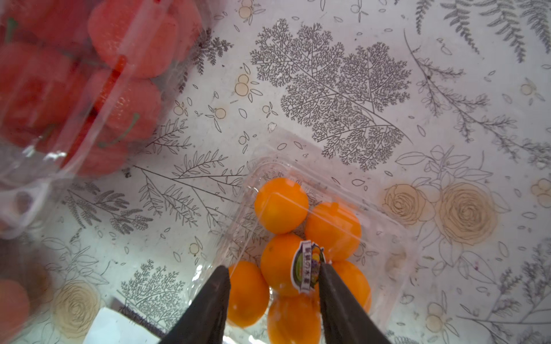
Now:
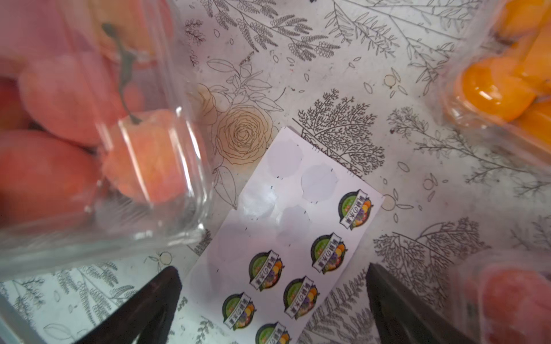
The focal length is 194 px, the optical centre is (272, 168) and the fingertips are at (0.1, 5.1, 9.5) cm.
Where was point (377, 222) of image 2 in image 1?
out of view
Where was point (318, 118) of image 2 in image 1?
[138, 288]
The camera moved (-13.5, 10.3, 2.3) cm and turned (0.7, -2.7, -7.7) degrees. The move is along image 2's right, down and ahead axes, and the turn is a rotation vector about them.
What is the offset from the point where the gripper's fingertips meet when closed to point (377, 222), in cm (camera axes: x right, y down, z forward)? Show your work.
In image 1: out of view, so can't triangulate
Depth ≈ 11.6 cm
Right of the camera ≈ 6.3 cm
Down from the camera ≈ 3.0 cm
Offset = (right, down, depth) - fingertips = (6.3, 3.0, 11.6) - (0.1, 5.1, 9.5) = (6.2, -2.1, 2.1) cm
If I closed now, would that point be between the fingertips? no
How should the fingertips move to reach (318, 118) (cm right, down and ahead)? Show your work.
In image 1: (138, 288)
Lens distortion: small
Without the rotation = (138, 288) rotated by (-0.7, 2.7, 7.7) degrees = (136, 269)
Shift in x = 136 - 318 = -182 px
Pixels from centre = 136 - 272 = -136 px
Depth = (focal length * move right - pixels from centre * move ahead) / shift = (194 * (-13.5) - (-136) * 2.3) / (-182) = (-2619 - (-312.8)) / (-182) = -2306.2 / (-182) = 12.7 cm
Right of the camera ≈ 3.1 cm
Down from the camera ≈ -3.1 cm
Offset = (right, down, depth) - fingertips = (3.1, -3.1, 12.7) - (0.1, 5.1, 9.5) = (3.0, -8.2, 3.2) cm
If I closed now, would that point be between the fingertips? no
